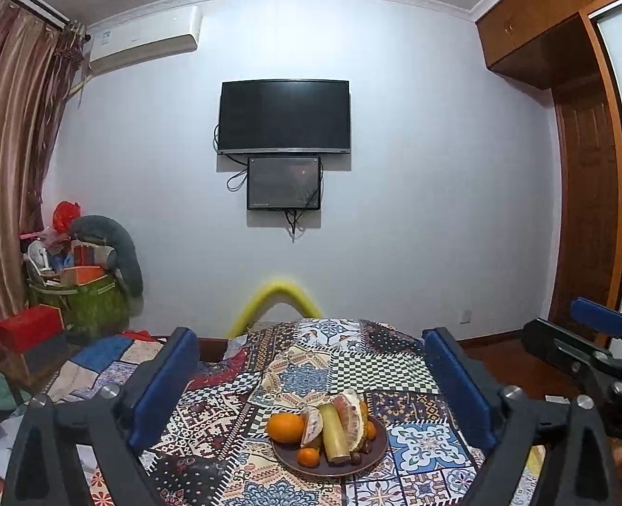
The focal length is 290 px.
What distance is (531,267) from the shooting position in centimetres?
177.3

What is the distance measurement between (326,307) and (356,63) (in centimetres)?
149.4

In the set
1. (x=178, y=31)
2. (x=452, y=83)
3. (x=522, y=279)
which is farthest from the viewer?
(x=522, y=279)

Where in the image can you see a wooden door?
(590, 208)

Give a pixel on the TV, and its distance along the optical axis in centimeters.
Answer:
(284, 116), 146.1 centimeters

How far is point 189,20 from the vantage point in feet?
4.105

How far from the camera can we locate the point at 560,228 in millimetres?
1627

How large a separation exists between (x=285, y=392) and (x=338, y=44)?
1.824 m

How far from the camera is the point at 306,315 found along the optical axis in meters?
1.694

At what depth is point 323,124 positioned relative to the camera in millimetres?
1481

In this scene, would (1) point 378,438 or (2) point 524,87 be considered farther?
(2) point 524,87

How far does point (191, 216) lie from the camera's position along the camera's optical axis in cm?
158.2

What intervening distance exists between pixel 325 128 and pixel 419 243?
86.8 centimetres

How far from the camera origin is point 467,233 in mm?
1693

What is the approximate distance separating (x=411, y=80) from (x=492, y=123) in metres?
0.655

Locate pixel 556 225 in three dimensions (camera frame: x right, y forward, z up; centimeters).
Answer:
(192.4, 169.0, 21.0)

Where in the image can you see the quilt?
(264,503)

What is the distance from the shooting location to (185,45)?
1368mm

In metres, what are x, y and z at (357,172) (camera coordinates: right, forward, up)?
(0.260, 1.597, 0.454)

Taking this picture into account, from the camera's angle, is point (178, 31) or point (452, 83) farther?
point (452, 83)
